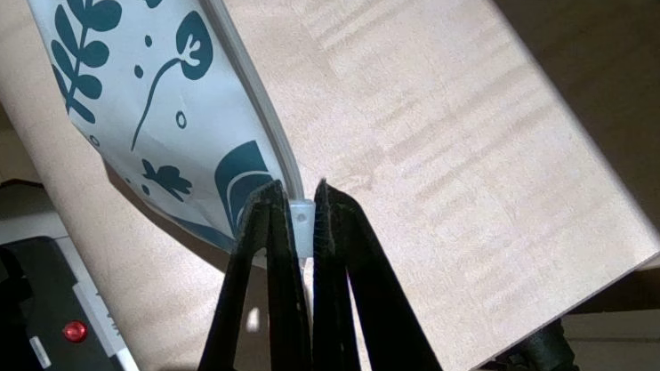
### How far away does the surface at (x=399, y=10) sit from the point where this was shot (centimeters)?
26.1 centimeters, roughly.

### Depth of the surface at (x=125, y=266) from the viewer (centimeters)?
Estimated at 22.1 centimeters.

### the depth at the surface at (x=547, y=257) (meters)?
Depth: 0.241 meters.

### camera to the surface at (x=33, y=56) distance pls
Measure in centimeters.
Maybe 23.5 centimeters.

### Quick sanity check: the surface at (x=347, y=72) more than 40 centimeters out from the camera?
No

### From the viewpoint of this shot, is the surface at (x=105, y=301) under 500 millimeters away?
Yes

